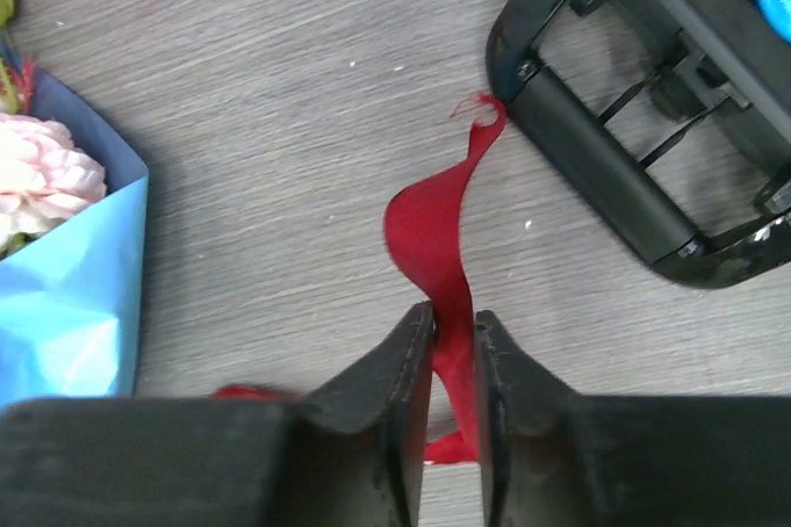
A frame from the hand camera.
Which way to the blue paper seen at x=54, y=302 from the tool tip, left or right? left
How far forward must the end effector still travel before its fingertips draw level with the blue paper seen at x=54, y=302 in millimetres? No need to be exact. Just the number. 43
